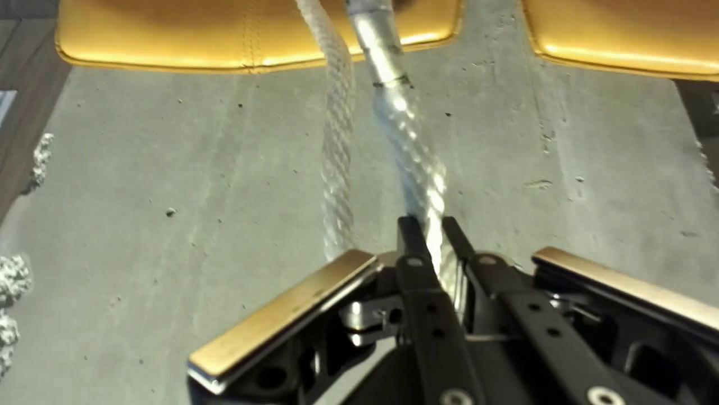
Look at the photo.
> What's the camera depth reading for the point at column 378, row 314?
12.2 cm
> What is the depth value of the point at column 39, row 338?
36.5 cm
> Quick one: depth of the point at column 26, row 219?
42.0 cm
